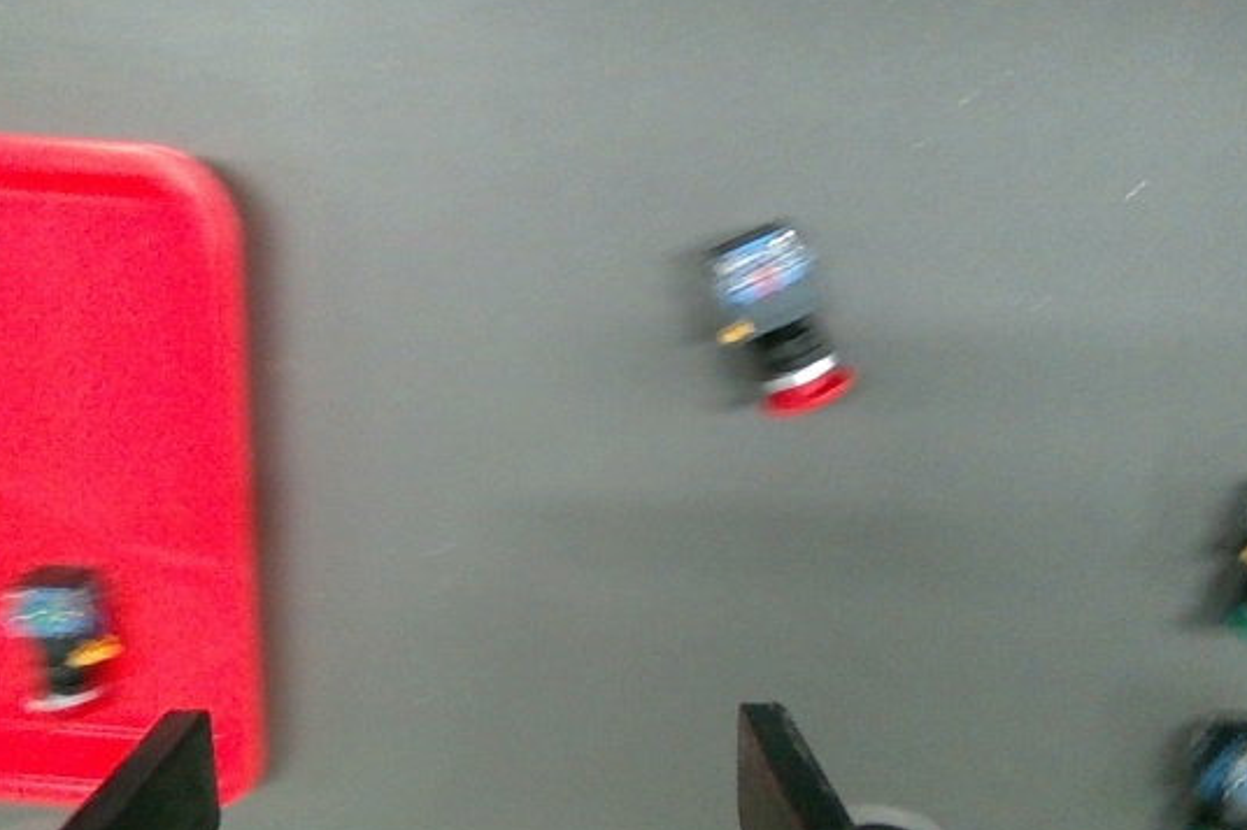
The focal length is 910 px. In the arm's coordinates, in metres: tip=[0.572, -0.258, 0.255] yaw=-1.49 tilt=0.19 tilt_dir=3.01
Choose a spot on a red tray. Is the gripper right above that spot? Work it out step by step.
Red tray: pixel (15, 352)
Where the gripper would land: (536, 406)
Gap right in the picture ≈ -0.239 m
Gap up in the picture ≈ 0.030 m
Picture right, in the arm's axes = (cos(yaw), sin(yaw)) = (cos(-1.49), sin(-1.49)) = (0.081, -0.997)
Picture up, in the arm's axes = (-sin(yaw), cos(yaw)) = (0.997, 0.081)
Move = gap right × picture right + gap up × picture up = -0.239 × (0.081, -0.997) + 0.030 × (0.997, 0.081) = (0.011, 0.241) m
Target = tip + move = (0.572, -0.258) + (0.011, 0.241) = (0.583, -0.017) m
Distance to move = √(0.011² + 0.241²) = 0.241 m
Lined up (within 0.02 m)? 0.241 ≥ 0.02, so no
